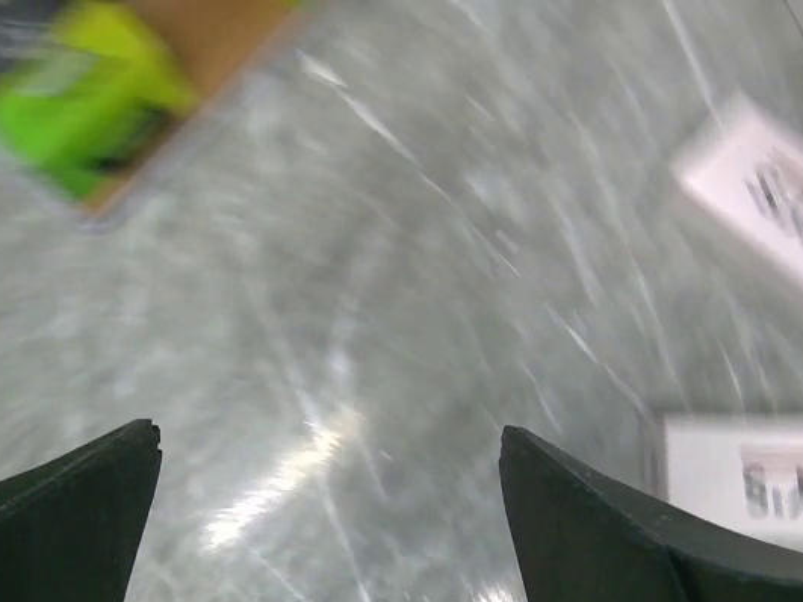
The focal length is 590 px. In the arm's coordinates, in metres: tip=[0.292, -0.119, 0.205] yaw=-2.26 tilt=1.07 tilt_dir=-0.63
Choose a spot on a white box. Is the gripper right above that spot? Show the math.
White box: pixel (758, 477)
Going straight down, the gripper lands at: (382, 460)
Gap right in the image ~ 0.184 m
Gap up in the image ~ -0.008 m
Image right, in the arm's axes = (cos(yaw), sin(yaw)) = (cos(-2.26), sin(-2.26)) = (-0.636, -0.772)
Image up, in the arm's axes = (-sin(yaw), cos(yaw)) = (0.772, -0.636)
Move = gap right * image right + gap up * image up = 0.184 * (-0.636, -0.772) + (-0.008) * (0.772, -0.636) = (-0.123, -0.137) m
Target = tip + move = (0.292, -0.119) + (-0.123, -0.137) = (0.169, -0.256) m
Length of the move = sqrt((-0.123)**2 + (-0.137)**2) = 0.184 m
Lined up (within 0.02 m)? 0.184 >= 0.02, so no
